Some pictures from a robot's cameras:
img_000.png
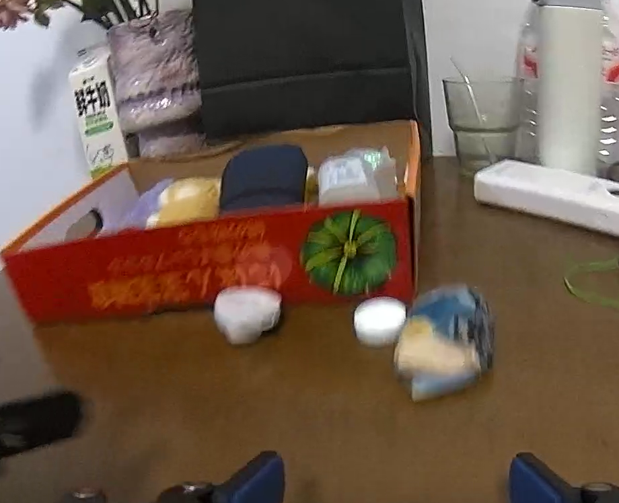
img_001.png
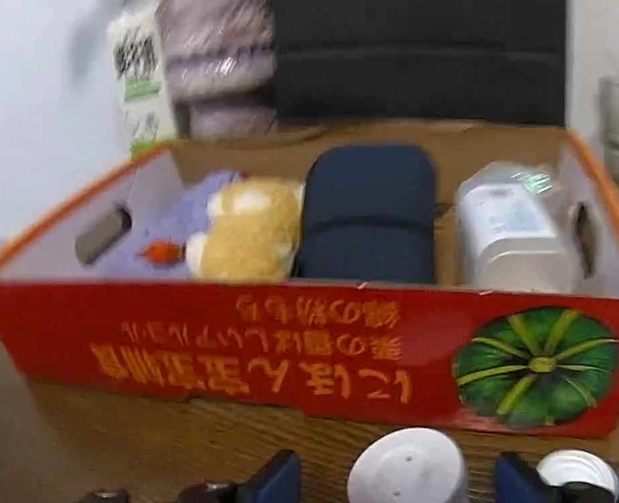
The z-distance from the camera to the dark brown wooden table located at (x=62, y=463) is 20.2 cm.
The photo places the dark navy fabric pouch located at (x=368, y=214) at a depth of 24.3 cm.
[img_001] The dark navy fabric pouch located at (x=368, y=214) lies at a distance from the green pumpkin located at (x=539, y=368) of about 11.6 cm.
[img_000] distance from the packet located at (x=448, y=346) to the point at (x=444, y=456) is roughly 6.2 cm
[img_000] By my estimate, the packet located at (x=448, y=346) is 24.1 cm from the camera.
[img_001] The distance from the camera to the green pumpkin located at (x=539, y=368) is 15.5 cm.
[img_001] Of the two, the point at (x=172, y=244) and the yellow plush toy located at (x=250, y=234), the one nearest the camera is the yellow plush toy located at (x=250, y=234).
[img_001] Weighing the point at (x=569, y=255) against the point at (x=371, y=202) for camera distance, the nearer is the point at (x=569, y=255).
